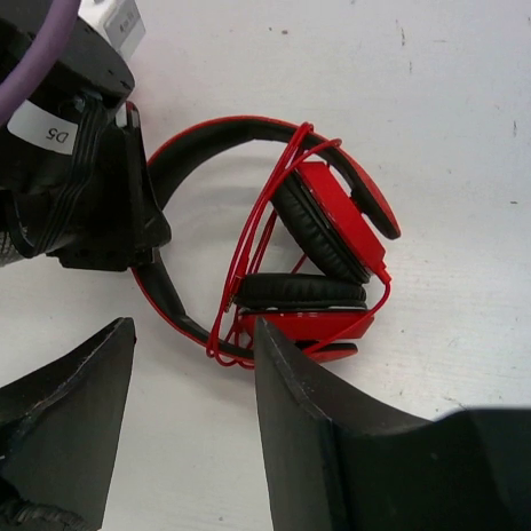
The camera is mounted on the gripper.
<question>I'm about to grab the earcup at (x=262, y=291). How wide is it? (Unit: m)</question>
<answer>~0.020 metres</answer>
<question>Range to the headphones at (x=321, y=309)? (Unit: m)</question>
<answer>~0.268 metres</answer>
